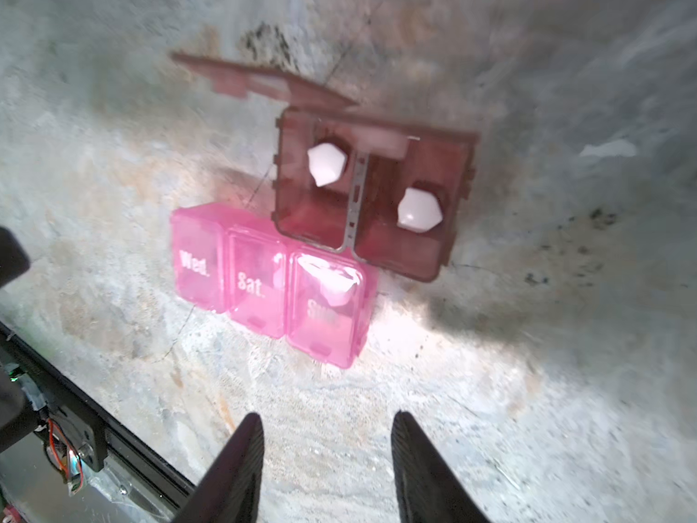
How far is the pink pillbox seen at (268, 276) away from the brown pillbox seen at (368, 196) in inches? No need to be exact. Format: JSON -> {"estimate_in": 2}
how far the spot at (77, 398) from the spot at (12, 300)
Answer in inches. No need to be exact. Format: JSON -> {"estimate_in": 4}
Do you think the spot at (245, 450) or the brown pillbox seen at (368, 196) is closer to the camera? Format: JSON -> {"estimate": "spot at (245, 450)"}
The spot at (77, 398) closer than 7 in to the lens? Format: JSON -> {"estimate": false}
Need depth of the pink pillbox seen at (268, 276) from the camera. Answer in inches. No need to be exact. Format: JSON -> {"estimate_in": 4}
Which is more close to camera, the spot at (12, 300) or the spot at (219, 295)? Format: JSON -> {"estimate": "spot at (219, 295)"}
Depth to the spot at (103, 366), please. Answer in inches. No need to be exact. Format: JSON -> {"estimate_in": 9}
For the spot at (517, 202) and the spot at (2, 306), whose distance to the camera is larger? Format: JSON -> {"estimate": "spot at (2, 306)"}
